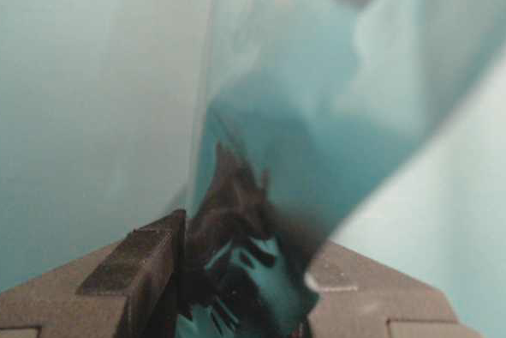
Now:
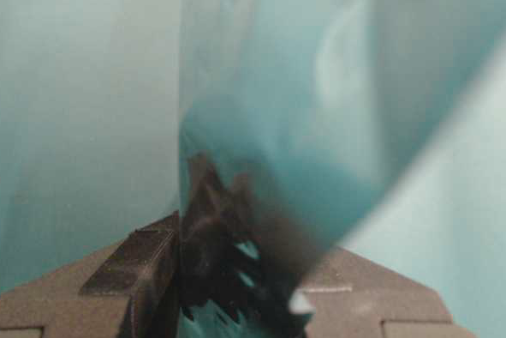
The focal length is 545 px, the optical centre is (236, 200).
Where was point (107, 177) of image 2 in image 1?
[133, 168]
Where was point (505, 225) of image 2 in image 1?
[501, 251]
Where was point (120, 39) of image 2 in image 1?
[153, 43]
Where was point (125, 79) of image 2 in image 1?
[155, 80]
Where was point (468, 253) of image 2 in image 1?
[467, 274]
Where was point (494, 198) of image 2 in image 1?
[491, 226]
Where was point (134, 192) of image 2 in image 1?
[158, 185]
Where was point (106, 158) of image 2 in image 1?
[133, 150]
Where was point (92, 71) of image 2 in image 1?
[124, 69]
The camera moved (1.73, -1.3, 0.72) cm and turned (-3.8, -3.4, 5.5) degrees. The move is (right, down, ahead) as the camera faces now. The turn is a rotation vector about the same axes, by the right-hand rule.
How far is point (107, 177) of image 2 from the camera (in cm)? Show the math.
Same point in image 1: (133, 168)
Lens distortion: small
Without the rotation = (133, 168) rotated by (3.8, 3.4, -5.5) degrees = (161, 141)
Parallax in x = 161 − 107 = 54 px
Pixels from centre = 161 − 236 = -75 px
Depth = (focal length × move right − pixels from centre × move ahead) / parallax = (545 × 1.73 − (-75) × 0.72) / 54 = (942.85 − (-54)) / 54 = 996.85 / 54 = 18.5 cm
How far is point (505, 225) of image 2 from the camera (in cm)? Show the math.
Same point in image 1: (501, 251)
Lens distortion: small
Without the rotation = (501, 251) rotated by (3.8, 3.4, -5.5) degrees = (544, 188)
Parallax in x = 544 − 505 = 39 px
Pixels from centre = 544 − 236 = 308 px
Depth = (focal length × move right − pixels from centre × move ahead) / parallax = (545 × 1.73 − 308 × 0.72) / 39 = (942.85 − 221.76) / 39 = 721.09 / 39 = 18.5 cm
